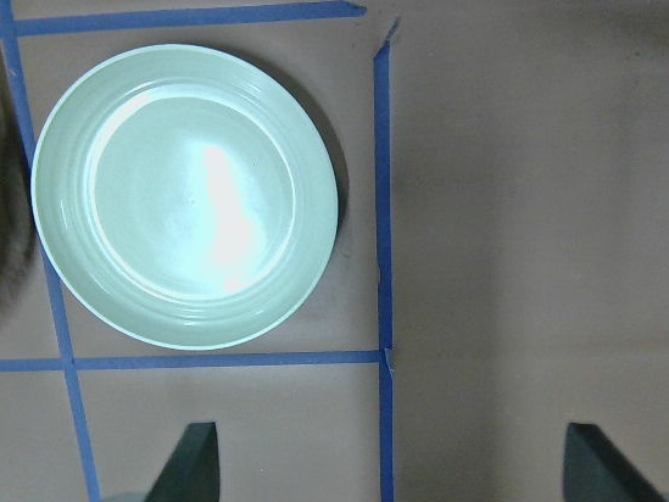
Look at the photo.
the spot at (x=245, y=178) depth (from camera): 14.9 in
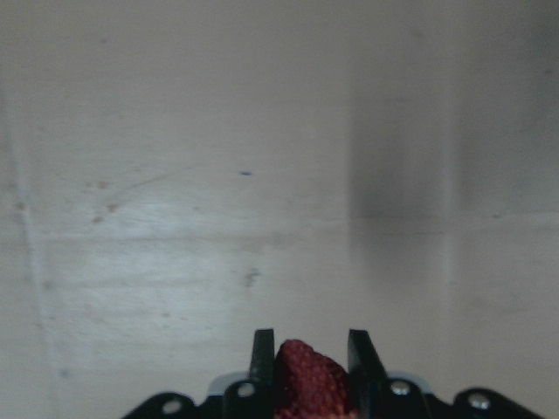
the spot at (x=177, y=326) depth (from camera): 9.6 in
